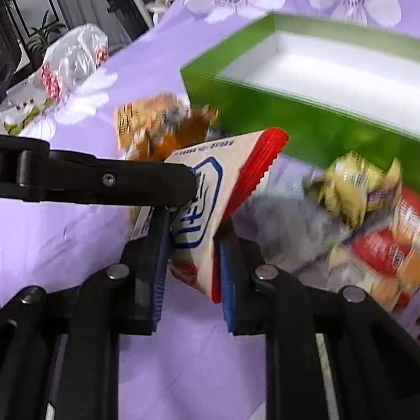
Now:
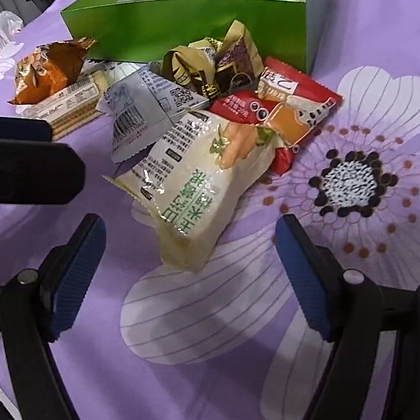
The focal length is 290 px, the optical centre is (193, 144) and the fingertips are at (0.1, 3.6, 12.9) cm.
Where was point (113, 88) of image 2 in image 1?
[260, 202]
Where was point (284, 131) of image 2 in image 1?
[412, 279]
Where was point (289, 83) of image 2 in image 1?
[418, 219]
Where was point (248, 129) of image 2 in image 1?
[392, 283]
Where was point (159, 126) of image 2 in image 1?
[304, 253]
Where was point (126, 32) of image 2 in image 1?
[250, 109]
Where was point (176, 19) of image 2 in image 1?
[309, 116]
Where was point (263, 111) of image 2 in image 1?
[398, 256]
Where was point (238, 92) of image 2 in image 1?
[379, 231]
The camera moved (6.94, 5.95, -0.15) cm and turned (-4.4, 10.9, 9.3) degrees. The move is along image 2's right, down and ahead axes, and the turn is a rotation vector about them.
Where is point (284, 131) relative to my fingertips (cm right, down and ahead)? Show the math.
In image 1: (412, 279)
Lens distortion: too large to triangulate
Depth: about 16.1 cm
Right of the camera = (x - centre x) * depth / focal length = (284 - 193) * 16.1 / 290 = 5.1 cm
Down from the camera = (y - centre y) * depth / focal length = (131 - 144) * 16.1 / 290 = -0.7 cm
From the fingertips = (right, down, depth) - fingertips = (5.1, -0.7, 16.1) - (0.1, 3.6, 12.9) = (5.0, -4.3, 3.2) cm
If I closed now, would that point be between the fingertips? no
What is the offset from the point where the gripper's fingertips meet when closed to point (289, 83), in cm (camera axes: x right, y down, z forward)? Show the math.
In image 1: (418, 219)
Lens distortion: too large to triangulate
Depth: about 19.1 cm
Right of the camera: about 6.7 cm
Down from the camera: about -4.2 cm
From the fingertips = (right, down, depth) - fingertips = (6.7, -4.2, 19.1) - (0.1, 3.6, 12.9) = (6.6, -7.8, 6.2) cm
If I closed now, would that point be between the fingertips? no
